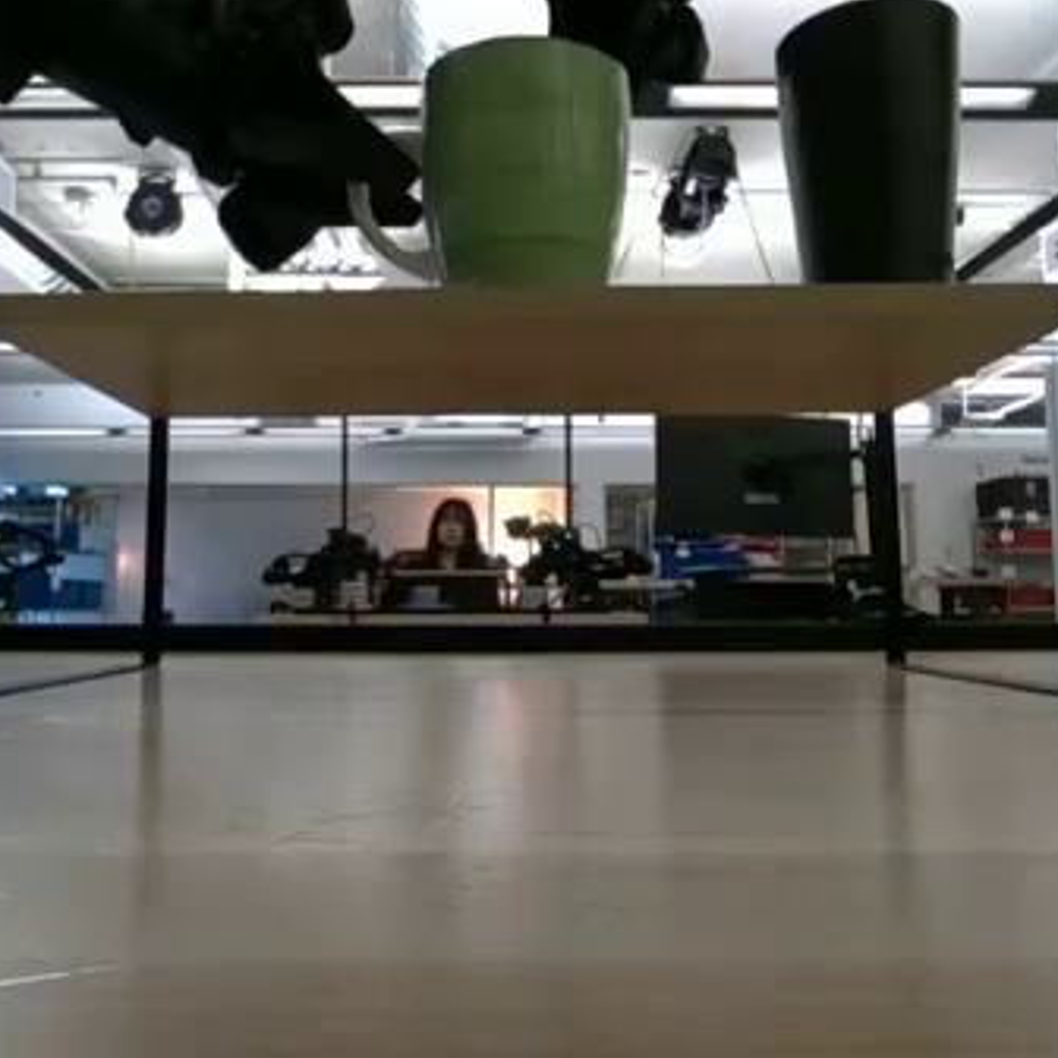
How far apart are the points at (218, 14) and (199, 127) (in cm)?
5.7
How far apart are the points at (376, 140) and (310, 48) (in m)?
0.046
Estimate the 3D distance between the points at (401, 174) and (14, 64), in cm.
20.1
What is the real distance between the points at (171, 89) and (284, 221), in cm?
7.3
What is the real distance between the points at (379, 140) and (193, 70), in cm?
7.9
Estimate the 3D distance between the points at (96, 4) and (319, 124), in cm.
11.7
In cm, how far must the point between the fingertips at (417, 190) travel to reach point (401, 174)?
1.7
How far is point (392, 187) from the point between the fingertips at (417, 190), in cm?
2.0
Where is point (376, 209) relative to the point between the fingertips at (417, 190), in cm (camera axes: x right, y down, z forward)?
-1.9, 0.5, 1.1
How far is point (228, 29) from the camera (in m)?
0.405
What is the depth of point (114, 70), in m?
0.441
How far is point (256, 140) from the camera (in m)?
0.422
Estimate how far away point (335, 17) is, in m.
0.487
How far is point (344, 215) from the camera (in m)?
0.464
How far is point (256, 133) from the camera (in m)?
0.418
